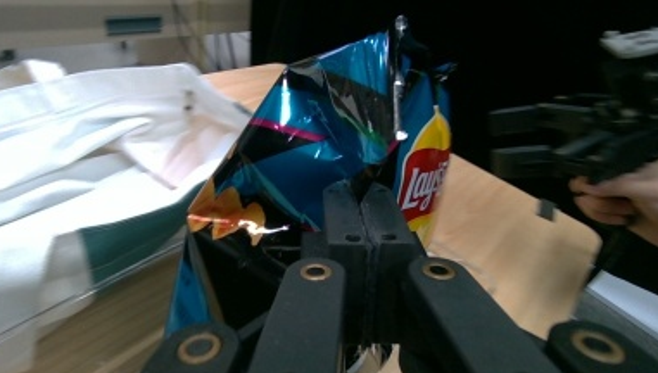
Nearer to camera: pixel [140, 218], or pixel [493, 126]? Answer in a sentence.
Of pixel [140, 218] and pixel [493, 126], the lower depth value goes to pixel [140, 218].

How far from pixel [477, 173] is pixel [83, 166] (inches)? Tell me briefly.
Going straight from pixel [83, 166] to pixel [477, 173] covers 18.9 in.

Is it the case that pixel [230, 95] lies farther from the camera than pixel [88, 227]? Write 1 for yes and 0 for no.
1

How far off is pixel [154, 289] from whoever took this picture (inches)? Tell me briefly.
The depth at pixel [154, 289] is 11.1 in.

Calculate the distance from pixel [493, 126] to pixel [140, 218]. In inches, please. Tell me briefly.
The Euclidean distance from pixel [493, 126] to pixel [140, 218] measures 13.5 in.

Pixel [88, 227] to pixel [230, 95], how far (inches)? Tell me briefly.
Going straight from pixel [88, 227] to pixel [230, 95] covers 16.6 in.

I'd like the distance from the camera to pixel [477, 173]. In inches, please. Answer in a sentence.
From the viewpoint of this photo, pixel [477, 173] is 21.0 in away.

